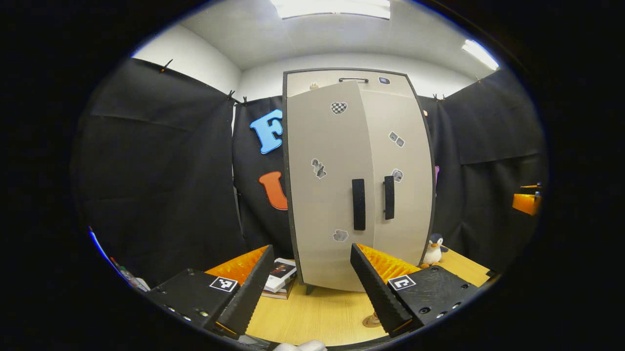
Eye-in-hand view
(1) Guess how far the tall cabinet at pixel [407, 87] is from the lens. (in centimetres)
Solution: Roughly 43.9 centimetres.
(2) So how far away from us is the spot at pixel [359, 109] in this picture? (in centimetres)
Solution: 36.2 centimetres or so.
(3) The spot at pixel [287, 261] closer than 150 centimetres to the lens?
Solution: yes
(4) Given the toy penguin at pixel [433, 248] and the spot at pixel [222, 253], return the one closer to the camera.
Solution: It looks like the toy penguin at pixel [433, 248] is nearer.
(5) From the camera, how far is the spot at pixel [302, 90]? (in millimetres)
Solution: It's 481 millimetres away.
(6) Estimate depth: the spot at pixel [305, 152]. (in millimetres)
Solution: 423 millimetres.
